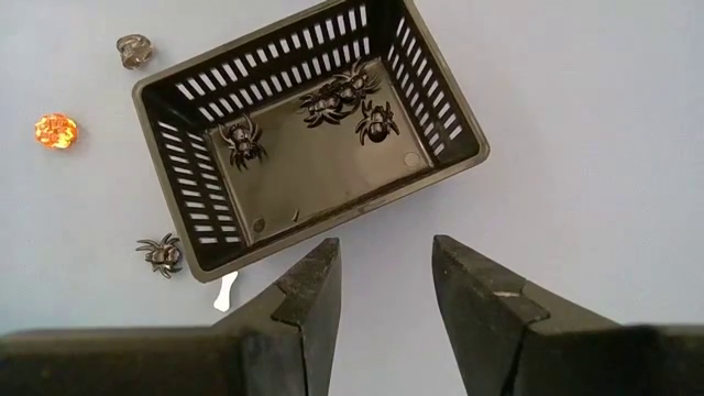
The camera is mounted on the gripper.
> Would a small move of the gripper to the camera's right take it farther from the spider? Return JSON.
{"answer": "yes"}
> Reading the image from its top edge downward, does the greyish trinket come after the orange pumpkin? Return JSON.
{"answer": "no"}
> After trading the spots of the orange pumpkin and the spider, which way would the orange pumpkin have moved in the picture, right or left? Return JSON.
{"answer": "right"}
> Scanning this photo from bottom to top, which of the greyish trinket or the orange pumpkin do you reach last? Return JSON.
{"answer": "the greyish trinket"}
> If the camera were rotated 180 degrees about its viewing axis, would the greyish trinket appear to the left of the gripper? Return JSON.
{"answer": "no"}
